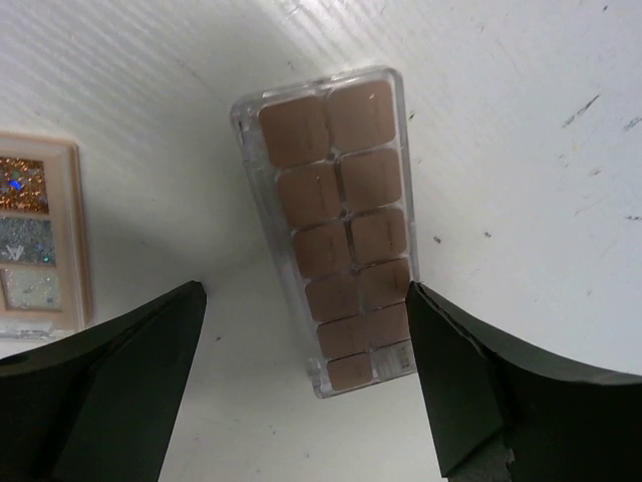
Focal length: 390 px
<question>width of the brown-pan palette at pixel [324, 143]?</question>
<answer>approx. 5.5 cm</answer>
